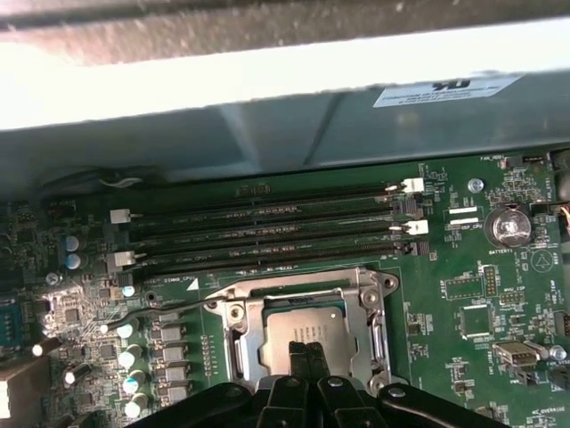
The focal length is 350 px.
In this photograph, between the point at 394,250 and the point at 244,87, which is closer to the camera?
the point at 244,87

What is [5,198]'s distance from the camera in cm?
17.3

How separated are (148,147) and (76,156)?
0.025m

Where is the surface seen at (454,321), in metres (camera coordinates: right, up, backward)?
(0.091, -0.055, -0.188)

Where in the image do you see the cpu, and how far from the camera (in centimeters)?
[300,324], 17.8 centimeters

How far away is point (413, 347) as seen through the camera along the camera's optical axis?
188mm

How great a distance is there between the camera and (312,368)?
0.128 meters

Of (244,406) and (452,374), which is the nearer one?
(244,406)

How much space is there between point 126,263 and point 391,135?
13.1 centimetres

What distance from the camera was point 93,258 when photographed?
185mm

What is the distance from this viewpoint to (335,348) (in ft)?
0.588

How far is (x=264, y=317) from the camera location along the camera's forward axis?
180mm

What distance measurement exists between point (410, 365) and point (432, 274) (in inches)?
1.98

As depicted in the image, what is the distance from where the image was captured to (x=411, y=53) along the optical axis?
0.038 meters

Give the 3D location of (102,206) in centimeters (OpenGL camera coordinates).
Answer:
(-9.7, 0.6, -18.5)

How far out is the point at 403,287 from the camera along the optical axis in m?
0.187

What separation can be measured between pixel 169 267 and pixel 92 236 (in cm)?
4.5

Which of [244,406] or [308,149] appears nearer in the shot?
[244,406]
